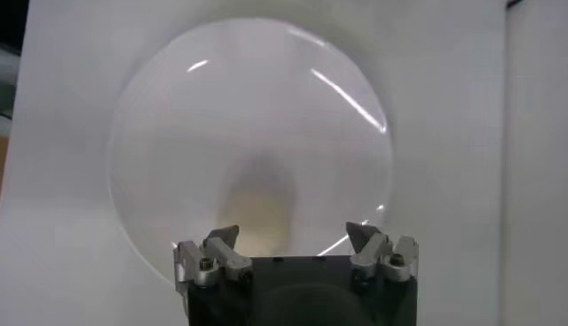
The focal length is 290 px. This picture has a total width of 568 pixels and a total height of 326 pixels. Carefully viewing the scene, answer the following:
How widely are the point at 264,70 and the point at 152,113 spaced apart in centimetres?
13.8

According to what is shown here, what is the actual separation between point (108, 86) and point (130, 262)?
0.671 ft

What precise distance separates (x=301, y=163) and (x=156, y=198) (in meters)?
0.170

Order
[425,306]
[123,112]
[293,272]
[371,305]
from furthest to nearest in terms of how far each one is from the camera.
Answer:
1. [425,306]
2. [123,112]
3. [293,272]
4. [371,305]

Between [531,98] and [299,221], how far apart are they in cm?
32.0

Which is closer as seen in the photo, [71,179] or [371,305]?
[371,305]

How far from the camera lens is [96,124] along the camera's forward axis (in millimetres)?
334

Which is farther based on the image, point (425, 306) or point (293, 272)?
point (425, 306)

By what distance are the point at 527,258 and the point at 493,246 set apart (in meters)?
0.040

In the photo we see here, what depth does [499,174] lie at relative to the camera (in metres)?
0.383

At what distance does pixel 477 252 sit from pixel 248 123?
1.098 ft

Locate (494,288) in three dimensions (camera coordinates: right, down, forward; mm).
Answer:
(269, 155, 372)

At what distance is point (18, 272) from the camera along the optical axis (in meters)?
0.314

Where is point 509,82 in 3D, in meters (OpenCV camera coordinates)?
(0.304, -0.116, 0.393)

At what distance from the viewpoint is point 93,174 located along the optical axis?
1.081 ft

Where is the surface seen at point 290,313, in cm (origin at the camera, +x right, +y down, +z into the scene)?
(0.2, 5.9, 11.8)

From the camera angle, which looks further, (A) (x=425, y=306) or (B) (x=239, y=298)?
(A) (x=425, y=306)

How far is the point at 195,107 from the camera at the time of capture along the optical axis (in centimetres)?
33.9

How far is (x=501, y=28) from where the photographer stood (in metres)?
0.396

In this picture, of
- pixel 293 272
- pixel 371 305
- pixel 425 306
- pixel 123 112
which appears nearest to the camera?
pixel 371 305

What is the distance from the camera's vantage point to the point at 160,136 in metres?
0.328

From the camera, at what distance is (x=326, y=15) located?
372 millimetres

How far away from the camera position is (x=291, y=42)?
34.0 centimetres
